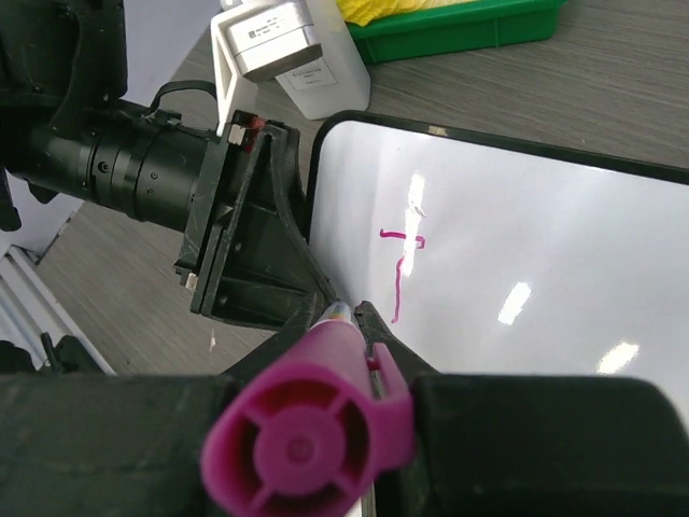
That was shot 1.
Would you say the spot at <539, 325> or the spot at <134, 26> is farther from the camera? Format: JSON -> {"value": "spot at <134, 26>"}
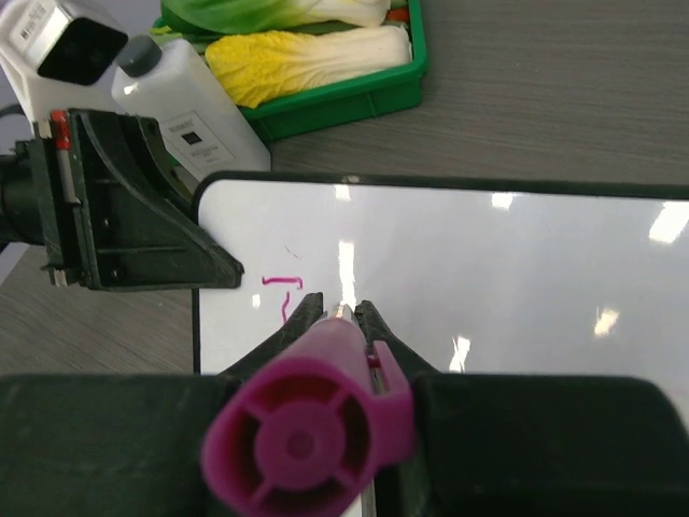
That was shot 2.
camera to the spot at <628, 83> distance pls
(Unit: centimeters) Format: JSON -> {"value_cm": 38.8}
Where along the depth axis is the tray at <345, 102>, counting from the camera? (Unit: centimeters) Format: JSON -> {"value_cm": 44.0}
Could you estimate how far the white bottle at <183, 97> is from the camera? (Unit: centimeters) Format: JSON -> {"value_cm": 36.1}
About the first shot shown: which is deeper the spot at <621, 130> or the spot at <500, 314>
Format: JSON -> {"value": "spot at <621, 130>"}
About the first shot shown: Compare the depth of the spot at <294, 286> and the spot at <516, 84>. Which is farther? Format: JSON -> {"value": "spot at <516, 84>"}
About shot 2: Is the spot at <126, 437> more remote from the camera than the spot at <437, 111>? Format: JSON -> {"value": false}
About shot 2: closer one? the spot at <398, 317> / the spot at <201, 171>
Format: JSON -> {"value": "spot at <398, 317>"}
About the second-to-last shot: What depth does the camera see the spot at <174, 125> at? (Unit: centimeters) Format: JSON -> {"value_cm": 22.0}
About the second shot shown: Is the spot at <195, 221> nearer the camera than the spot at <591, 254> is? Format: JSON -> {"value": false}
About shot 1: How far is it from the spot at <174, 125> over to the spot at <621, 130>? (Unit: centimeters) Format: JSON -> {"value_cm": 34.0}
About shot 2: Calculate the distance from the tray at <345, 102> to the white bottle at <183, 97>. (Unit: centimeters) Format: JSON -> {"value_cm": 16.2}
